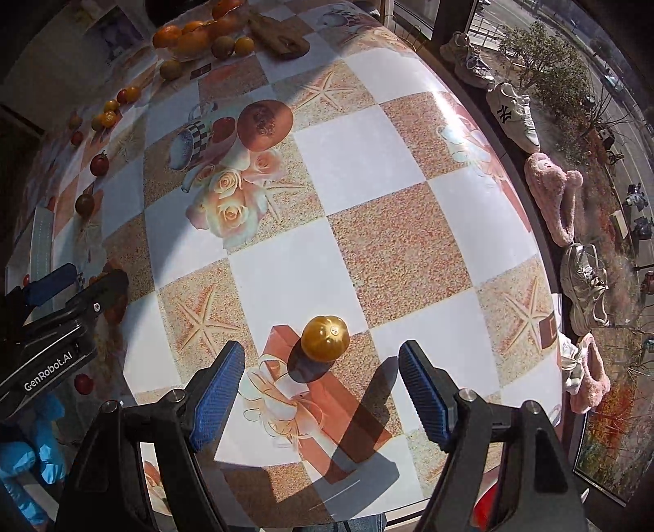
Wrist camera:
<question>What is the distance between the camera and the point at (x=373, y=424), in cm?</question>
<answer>about 12.3 cm</answer>
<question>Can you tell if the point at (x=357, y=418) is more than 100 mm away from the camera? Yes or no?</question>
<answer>yes</answer>
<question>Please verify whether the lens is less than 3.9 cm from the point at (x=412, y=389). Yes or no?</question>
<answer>no</answer>
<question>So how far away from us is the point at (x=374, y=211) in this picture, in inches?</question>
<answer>about 5.3 in</answer>
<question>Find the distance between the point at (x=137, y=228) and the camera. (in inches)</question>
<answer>about 6.1 in</answer>
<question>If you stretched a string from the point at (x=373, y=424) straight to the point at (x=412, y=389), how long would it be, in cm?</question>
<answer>about 4.6 cm</answer>
